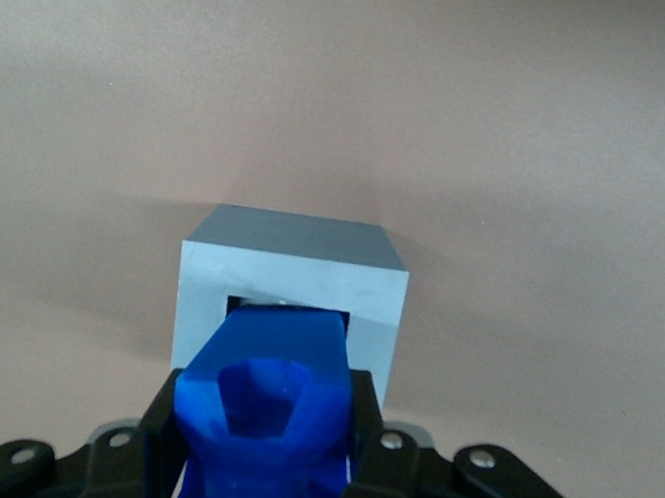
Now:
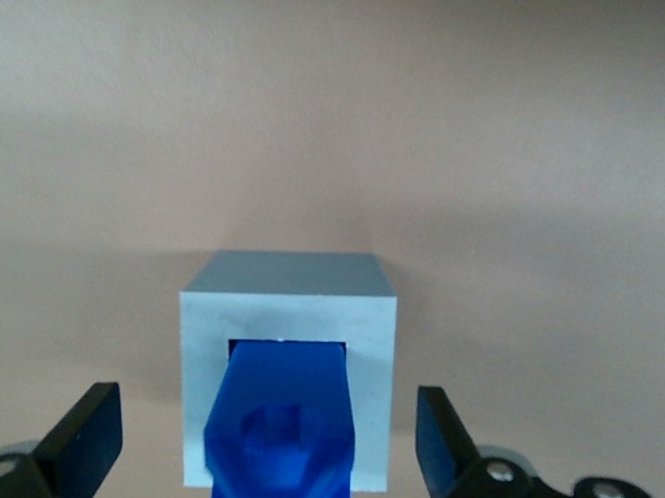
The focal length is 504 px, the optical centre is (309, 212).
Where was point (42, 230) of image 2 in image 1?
[35, 168]
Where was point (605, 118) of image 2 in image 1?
[639, 100]
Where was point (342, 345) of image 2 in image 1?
[346, 315]
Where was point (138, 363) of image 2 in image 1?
[129, 313]
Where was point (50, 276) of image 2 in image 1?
[41, 216]
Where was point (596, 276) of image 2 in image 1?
[608, 263]
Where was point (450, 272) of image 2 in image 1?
[459, 246]
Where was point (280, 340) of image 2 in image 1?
[282, 302]
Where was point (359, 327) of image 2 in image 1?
[366, 297]
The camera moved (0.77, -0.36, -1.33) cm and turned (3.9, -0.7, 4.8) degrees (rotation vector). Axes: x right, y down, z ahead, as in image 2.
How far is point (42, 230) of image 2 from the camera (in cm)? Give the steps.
In image 1: (35, 168)
Lens distortion: small
Without the rotation = (35, 168) rotated by (-3.9, 0.7, -4.8) degrees = (42, 225)
Parallax in y = 225 - 230 = -5 px, too small to triangulate
Depth ≈ 28.4 cm
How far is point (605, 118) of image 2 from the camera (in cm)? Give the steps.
In image 1: (639, 100)
Lens distortion: small
Without the rotation = (639, 100) rotated by (-3.9, 0.7, -4.8) degrees = (634, 108)
Parallax in x = 634 - 605 = 29 px
Pixels from centre = 634 - 309 = 325 px
Depth = (focal length × move right - pixels from centre × move ahead) / parallax = (504 × 0.77 - 325 × (-1.33)) / 29 = (388.08 - (-432.25)) / 29 = 820.33 / 29 = 28.3 cm
